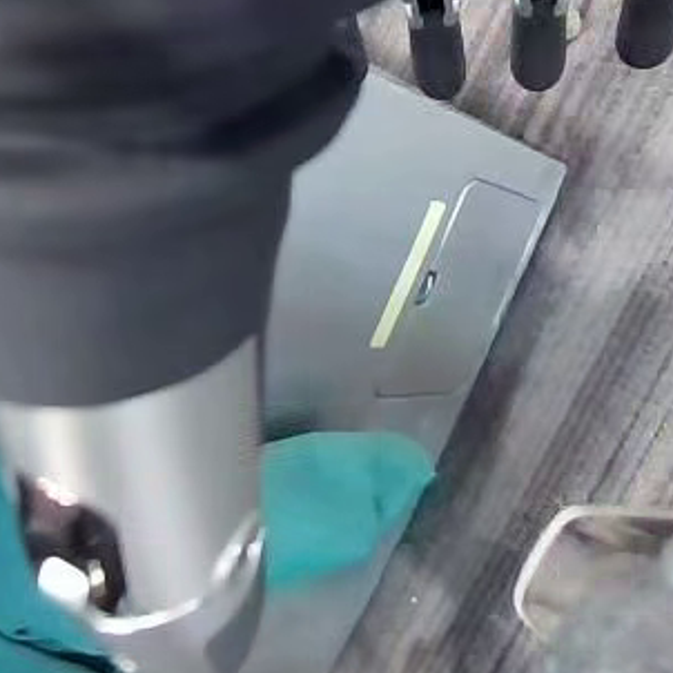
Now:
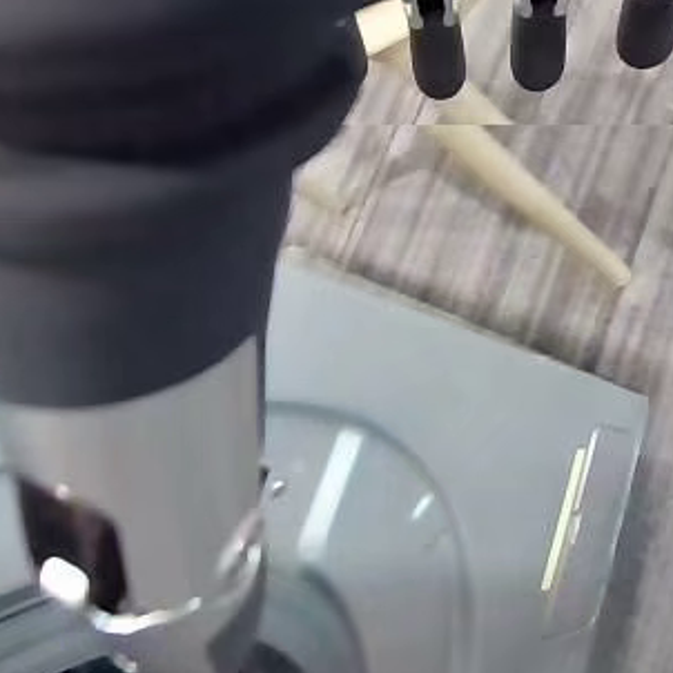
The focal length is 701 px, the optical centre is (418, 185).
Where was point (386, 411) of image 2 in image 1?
hidden
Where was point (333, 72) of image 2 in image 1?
on the gripper
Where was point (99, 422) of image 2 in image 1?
on the gripper
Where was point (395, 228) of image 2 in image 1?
out of view
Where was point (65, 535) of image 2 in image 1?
on the gripper
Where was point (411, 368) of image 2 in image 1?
hidden
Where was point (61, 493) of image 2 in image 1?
on the gripper
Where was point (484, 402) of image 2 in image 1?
hidden
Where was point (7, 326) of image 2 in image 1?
on the gripper
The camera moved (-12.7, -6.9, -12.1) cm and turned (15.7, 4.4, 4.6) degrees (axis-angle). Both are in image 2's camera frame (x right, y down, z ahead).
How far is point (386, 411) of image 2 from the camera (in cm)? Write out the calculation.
In image 1: hidden, so can't triangulate
Depth ≈ 34.5 cm
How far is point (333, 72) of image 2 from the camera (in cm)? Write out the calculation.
In image 1: it moves with the camera, so can't triangulate
Depth ≈ 6.3 cm
